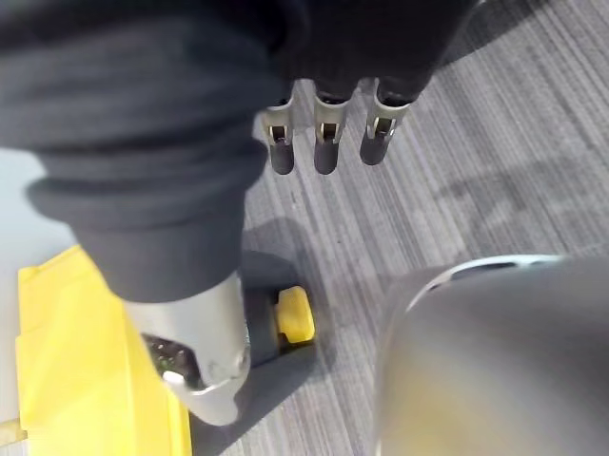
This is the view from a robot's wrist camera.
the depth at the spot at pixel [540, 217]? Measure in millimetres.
Close to 468 millimetres.
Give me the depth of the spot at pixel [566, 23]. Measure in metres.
It's about 0.487 metres away.
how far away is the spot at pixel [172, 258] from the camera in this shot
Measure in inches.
Somewhere near 2.7 inches.
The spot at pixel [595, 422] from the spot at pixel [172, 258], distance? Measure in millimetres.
Best guess: 154 millimetres.
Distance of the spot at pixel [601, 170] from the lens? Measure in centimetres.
Its depth is about 43.7 centimetres.
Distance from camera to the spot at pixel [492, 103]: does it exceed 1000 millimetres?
No
